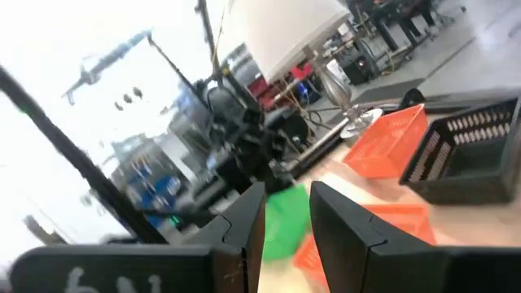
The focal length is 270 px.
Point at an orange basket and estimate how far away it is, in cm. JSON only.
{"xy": [384, 163], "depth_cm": 46.3}
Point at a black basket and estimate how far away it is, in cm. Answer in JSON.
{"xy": [453, 155], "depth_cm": 40.7}
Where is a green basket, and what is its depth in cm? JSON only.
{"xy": [288, 203], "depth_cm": 56.9}
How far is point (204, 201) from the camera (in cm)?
121.8
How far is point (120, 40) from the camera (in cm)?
358.5
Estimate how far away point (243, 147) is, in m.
0.631
